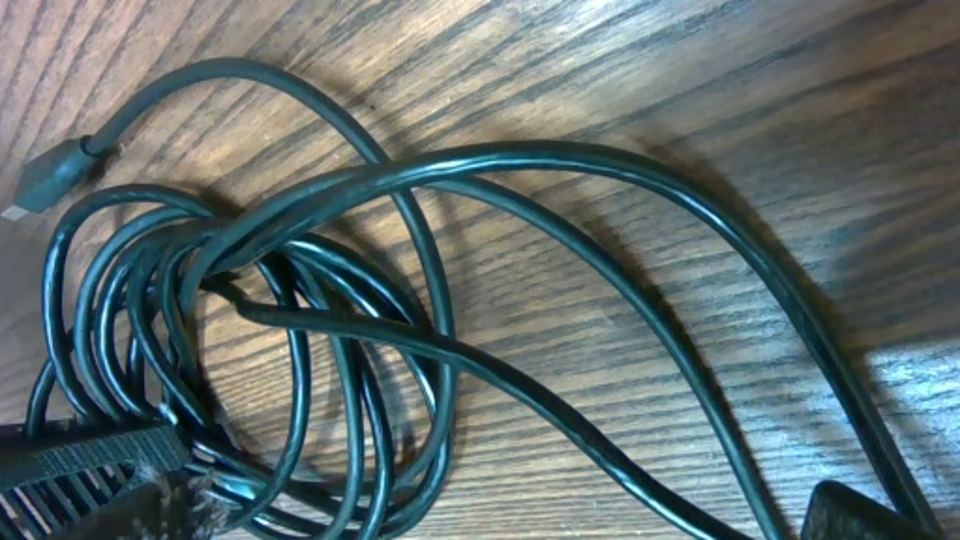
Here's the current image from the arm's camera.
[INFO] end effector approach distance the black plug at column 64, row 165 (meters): 0.09
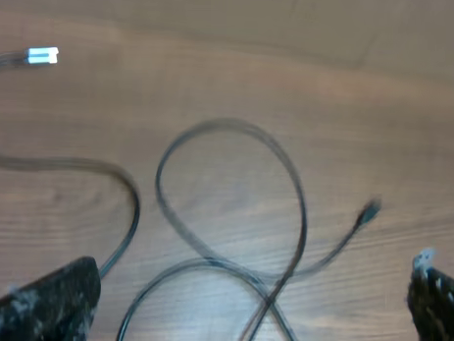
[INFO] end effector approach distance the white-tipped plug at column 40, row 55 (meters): 0.32
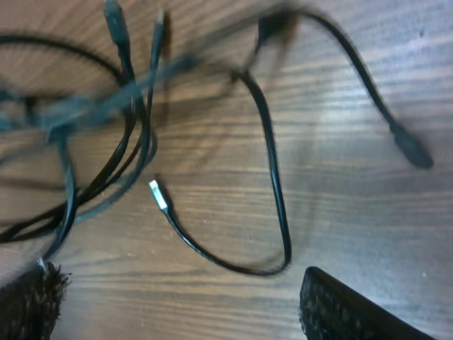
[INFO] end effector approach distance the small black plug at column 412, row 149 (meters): 0.10
